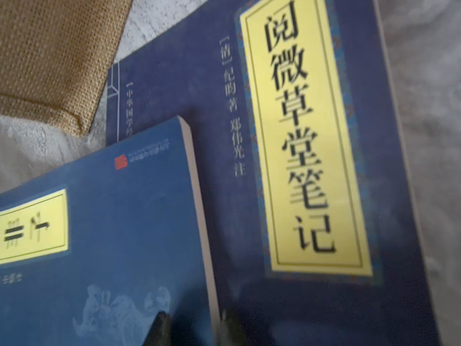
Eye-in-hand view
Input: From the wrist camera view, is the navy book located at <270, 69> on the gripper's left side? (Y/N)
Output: N
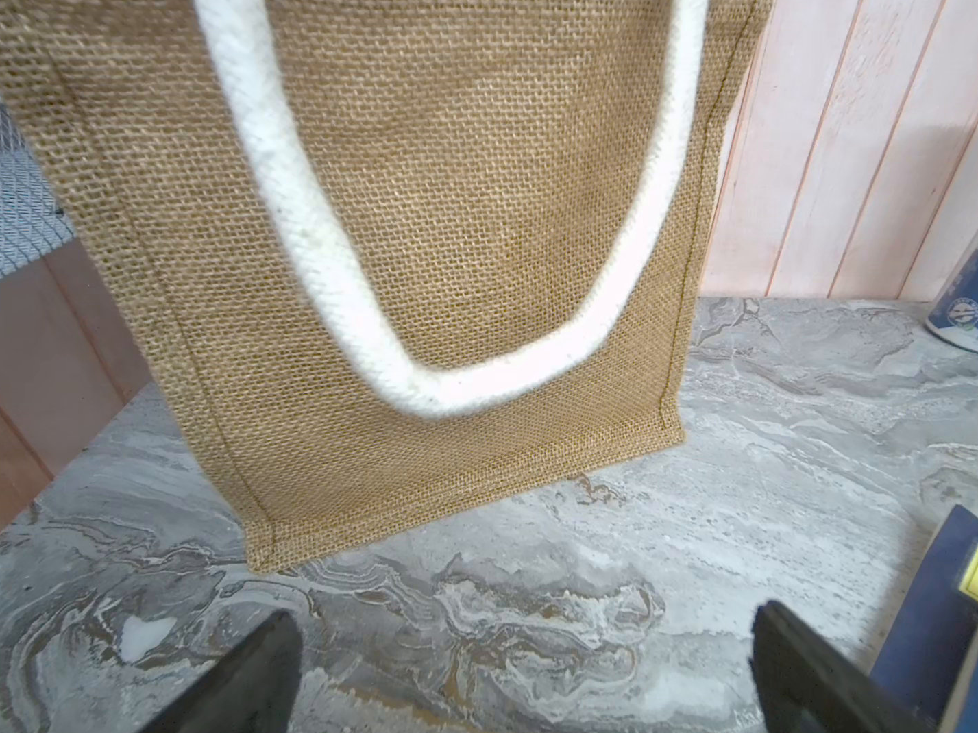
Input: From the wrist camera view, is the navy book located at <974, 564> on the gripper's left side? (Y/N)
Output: N
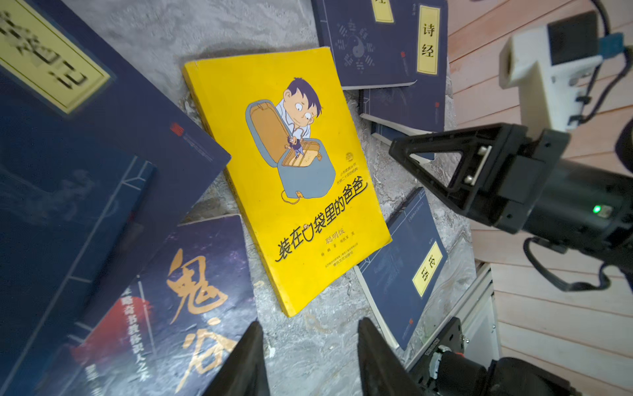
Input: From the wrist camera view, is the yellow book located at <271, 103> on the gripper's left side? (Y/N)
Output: Y
